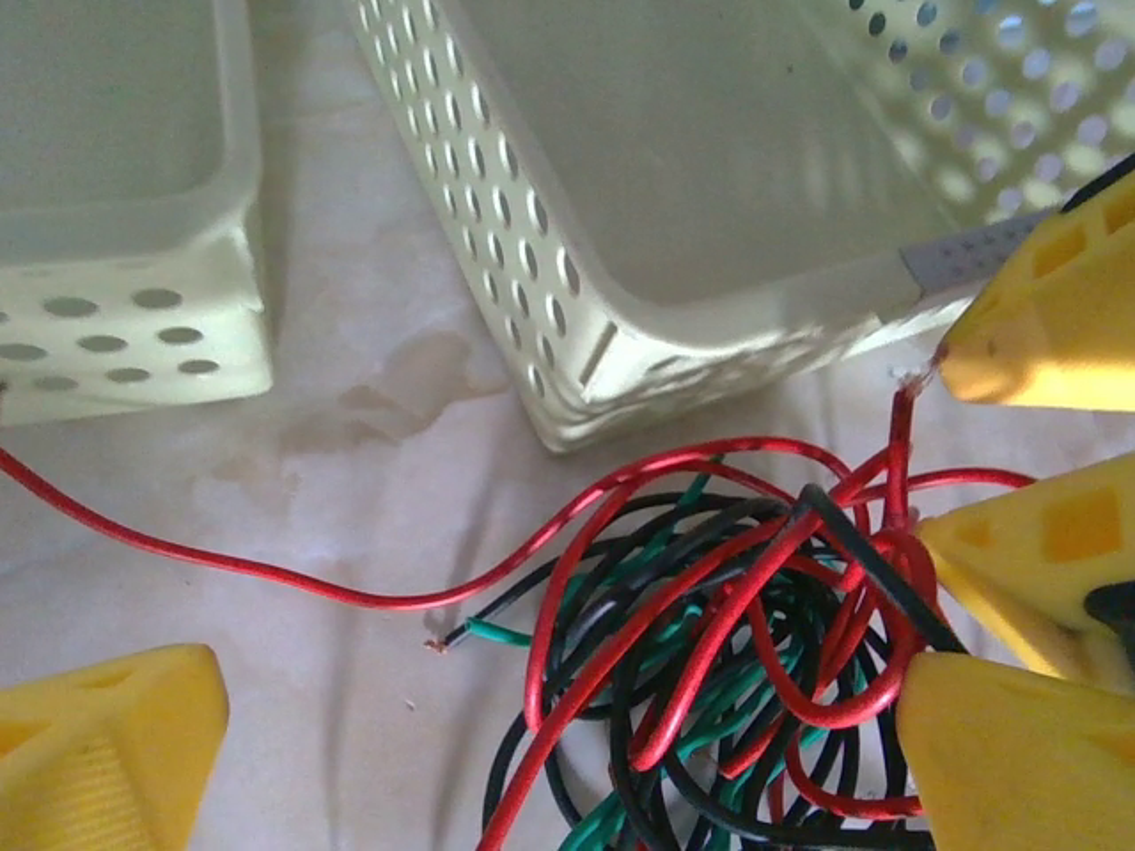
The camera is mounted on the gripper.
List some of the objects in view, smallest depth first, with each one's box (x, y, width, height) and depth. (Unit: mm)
1. black wire: [608, 642, 78, 209]; 137 mm
2. black wire: [482, 713, 45, 117]; 157 mm
3. black wire: [544, 745, 39, 83]; 158 mm
4. red wire: [768, 773, 18, 50]; 160 mm
5. green wire: [466, 617, 66, 30]; 169 mm
6. white plastic basket: [0, 0, 271, 424]; 199 mm
7. white plastic basket: [348, 0, 787, 450]; 236 mm

